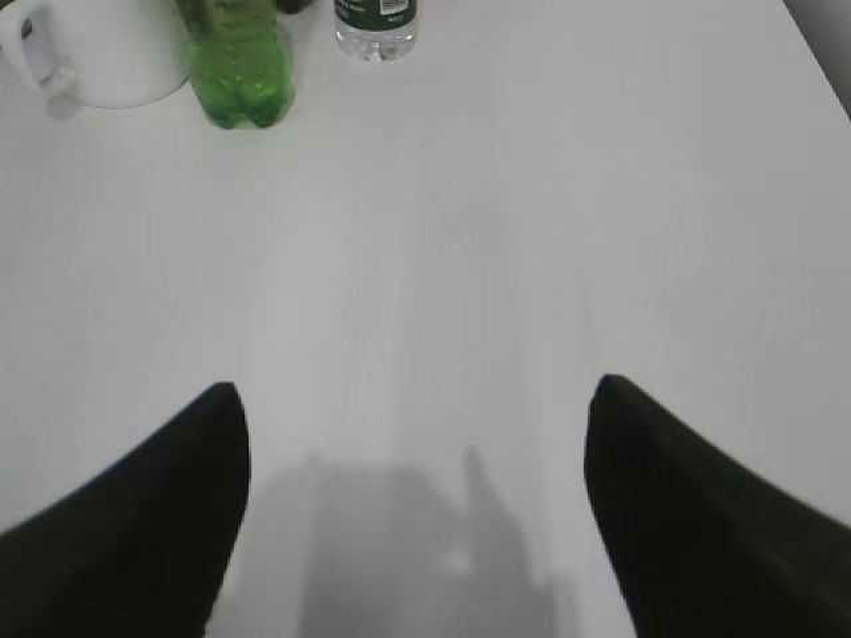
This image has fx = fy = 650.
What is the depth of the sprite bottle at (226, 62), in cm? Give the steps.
Physical span ≈ 5.4 cm
Endpoints: (190, 69), (285, 53)
Apparent span = √((285 − 190)² + (69 − 53)²) = 96 px
Depth = focal length × physical span ÷ apparent span = 650 × 5.4 ÷ 96 = 36.6 cm
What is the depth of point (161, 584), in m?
0.085
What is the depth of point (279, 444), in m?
0.290
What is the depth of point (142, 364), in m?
0.310
